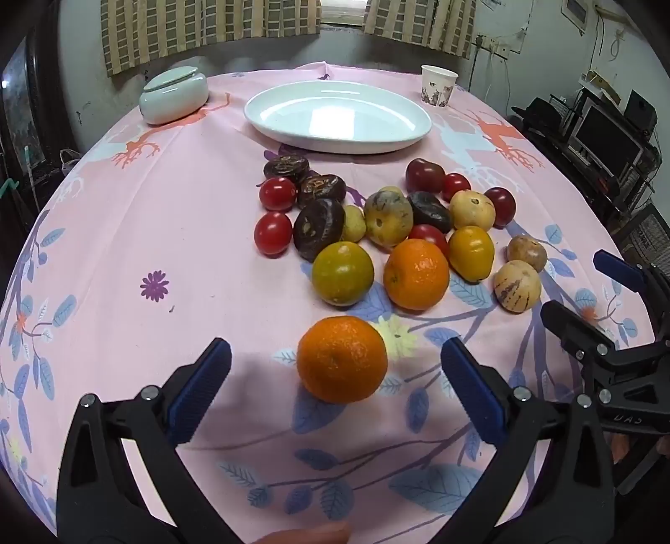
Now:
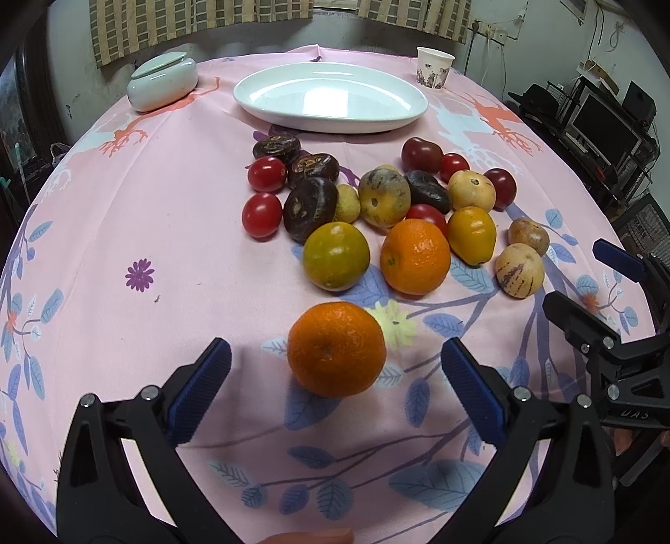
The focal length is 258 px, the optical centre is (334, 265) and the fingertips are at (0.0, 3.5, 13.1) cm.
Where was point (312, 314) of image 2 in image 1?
[320, 327]
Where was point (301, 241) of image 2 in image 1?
[310, 259]
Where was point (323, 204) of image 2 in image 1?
[331, 224]
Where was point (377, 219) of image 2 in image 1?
[382, 238]
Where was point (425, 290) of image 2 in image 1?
[426, 305]
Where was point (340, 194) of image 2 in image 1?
[347, 215]
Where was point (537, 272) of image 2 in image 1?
[534, 287]
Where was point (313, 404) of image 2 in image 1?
[319, 410]
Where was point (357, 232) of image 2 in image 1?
[363, 251]
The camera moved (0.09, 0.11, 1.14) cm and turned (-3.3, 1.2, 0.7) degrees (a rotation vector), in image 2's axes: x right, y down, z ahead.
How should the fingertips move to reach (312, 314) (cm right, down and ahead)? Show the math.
In image 1: (320, 327)
Lens distortion: small
Without the rotation = (320, 327) rotated by (3.3, -1.2, -0.7) degrees = (315, 312)
Disparity in x = 315 − 312 = 3 px, too small to triangulate
Depth ≈ 11.2 cm
Right of the camera = (x − centre x) × depth / focal length = (312 − 334) × 11.2 / 258 = -1.0 cm
Down from the camera = (y − centre y) × depth / focal length = (314 − 265) × 11.2 / 258 = 2.1 cm
Offset = (right, down, depth) − fingertips = (-1.0, 2.1, 11.2) − (0.0, 3.5, 13.1) = (-1.0, -1.4, -1.9) cm
Would closing now pinch that exact spot? maybe
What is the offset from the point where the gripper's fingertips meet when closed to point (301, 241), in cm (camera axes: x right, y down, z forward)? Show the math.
In image 1: (310, 259)
Lens distortion: small
Without the rotation = (310, 259) rotated by (3.3, -1.2, -0.7) degrees = (304, 244)
Disparity in x = 304 − 301 = 3 px, too small to triangulate
Depth ≈ 16.7 cm
Right of the camera = (x − centre x) × depth / focal length = (301 − 334) × 16.7 / 258 = -2.1 cm
Down from the camera = (y − centre y) × depth / focal length = (241 − 265) × 16.7 / 258 = -1.6 cm
Offset = (right, down, depth) − fingertips = (-2.1, -1.6, 16.7) − (0.0, 3.5, 13.1) = (-2.1, -5.1, 3.6) cm
Would closing now pinch that exact spot? no
